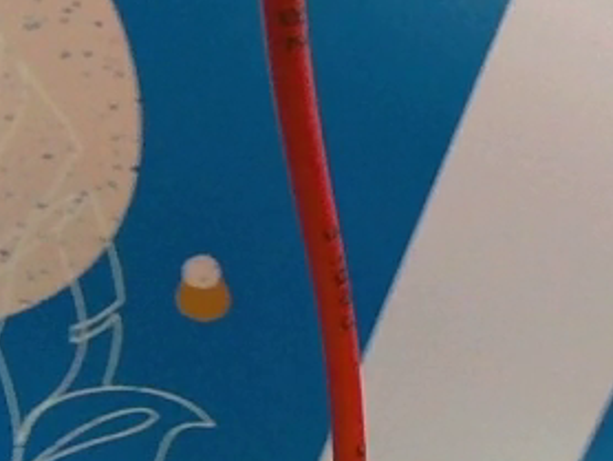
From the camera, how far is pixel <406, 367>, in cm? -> Around 42.9 centimetres.
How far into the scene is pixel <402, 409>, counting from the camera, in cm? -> Somewhere near 43.4 centimetres.
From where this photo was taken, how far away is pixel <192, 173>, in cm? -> Roughly 41.4 centimetres.
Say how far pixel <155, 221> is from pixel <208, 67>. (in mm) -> Approximately 78 millimetres.
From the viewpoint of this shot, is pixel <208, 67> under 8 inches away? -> no
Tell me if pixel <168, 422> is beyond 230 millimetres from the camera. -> yes
